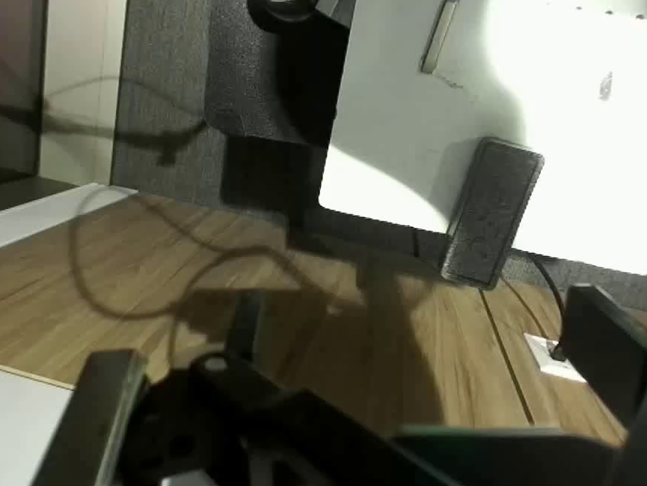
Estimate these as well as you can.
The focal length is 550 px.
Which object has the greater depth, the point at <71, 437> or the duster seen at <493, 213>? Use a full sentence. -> Of the point at <71, 437> and the duster seen at <493, 213>, the one farther from the camera is the duster seen at <493, 213>.
